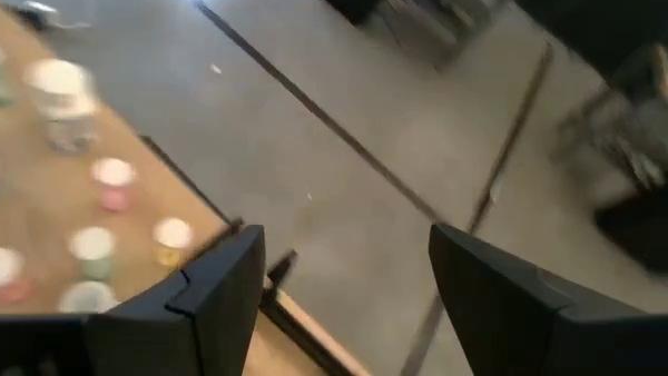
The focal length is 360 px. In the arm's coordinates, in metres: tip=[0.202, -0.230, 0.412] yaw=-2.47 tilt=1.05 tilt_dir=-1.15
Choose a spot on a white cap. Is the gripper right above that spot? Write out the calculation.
White cap: at (92, 240)
Going straight down, the gripper lands at: (204, 369)
Gap right in the image ≈ -0.109 m
Gap up in the image ≈ 0.072 m
Image right, in the arm's axes = (cos(yaw), sin(yaw)) = (cos(-2.47), sin(-2.47)) = (-0.783, -0.622)
Image up, in the arm's axes = (-sin(yaw), cos(yaw)) = (0.622, -0.783)
Move = gap right * image right + gap up * image up = -0.109 * (-0.783, -0.622) + 0.072 * (0.622, -0.783) = (0.130, 0.011) m
New position = tip + move = (0.202, -0.230) + (0.130, 0.011) = (0.332, -0.219) m
Distance to move = sqrt(0.130^2 + 0.011^2) = 0.130 m
Lined up (within 0.02 m)? 0.130 >= 0.02, so no
